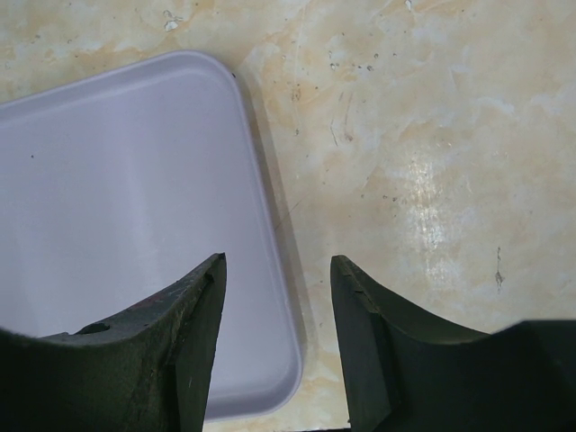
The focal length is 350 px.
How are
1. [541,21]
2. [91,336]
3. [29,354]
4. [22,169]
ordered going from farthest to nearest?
[22,169]
[541,21]
[91,336]
[29,354]

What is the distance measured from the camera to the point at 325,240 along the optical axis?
0.21 metres

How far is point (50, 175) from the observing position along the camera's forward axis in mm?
227

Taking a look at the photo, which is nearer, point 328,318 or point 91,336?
point 91,336

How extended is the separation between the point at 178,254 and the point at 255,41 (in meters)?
0.14

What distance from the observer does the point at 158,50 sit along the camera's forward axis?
8.39 inches

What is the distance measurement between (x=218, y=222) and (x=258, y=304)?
56 mm

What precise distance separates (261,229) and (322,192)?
4.3 centimetres

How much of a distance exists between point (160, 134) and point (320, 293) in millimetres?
138

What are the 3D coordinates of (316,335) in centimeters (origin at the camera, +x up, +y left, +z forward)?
(-7.1, -1.7, 21.6)

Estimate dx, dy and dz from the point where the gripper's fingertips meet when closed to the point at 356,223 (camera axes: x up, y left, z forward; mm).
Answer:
(17, -44, 58)

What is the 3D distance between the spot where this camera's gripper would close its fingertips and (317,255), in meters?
0.07

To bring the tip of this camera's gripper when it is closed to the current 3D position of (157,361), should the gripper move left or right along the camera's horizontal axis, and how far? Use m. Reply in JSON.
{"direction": "left", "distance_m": 0.020}

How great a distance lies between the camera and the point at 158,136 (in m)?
0.22

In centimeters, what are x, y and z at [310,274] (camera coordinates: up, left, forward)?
(-3.3, -1.4, 21.3)

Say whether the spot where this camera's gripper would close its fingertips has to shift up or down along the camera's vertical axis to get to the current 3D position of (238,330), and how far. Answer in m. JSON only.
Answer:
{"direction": "down", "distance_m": 0.049}

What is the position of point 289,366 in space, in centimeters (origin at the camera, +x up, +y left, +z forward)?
(-9.1, -0.1, 21.7)

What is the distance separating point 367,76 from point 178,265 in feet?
0.53

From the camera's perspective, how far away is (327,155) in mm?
206

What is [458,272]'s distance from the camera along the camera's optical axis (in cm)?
20.1

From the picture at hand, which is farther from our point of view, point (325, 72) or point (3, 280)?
point (3, 280)

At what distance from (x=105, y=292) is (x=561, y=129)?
28.7 cm

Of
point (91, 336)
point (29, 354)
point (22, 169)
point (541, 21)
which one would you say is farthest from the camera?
point (22, 169)

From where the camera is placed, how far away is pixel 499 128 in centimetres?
19.2

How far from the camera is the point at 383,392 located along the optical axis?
7.7 centimetres

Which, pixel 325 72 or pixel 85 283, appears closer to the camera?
pixel 325 72

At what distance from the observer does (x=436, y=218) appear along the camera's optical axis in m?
0.20
